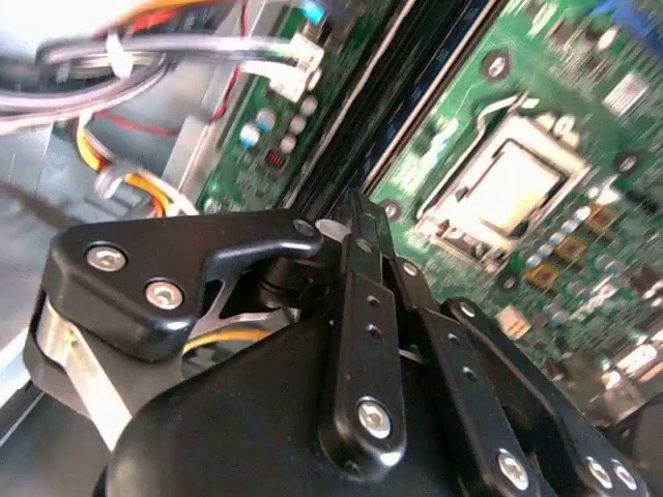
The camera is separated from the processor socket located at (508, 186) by 18.3 centimeters.
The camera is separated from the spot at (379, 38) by 15.4 centimeters.
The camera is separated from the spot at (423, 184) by 18.9 centimeters.
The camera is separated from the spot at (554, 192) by 18.3 centimeters.
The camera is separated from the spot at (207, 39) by 12.0 centimeters.
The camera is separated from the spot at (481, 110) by 17.1 centimeters.
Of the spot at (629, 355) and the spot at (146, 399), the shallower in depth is the spot at (146, 399).
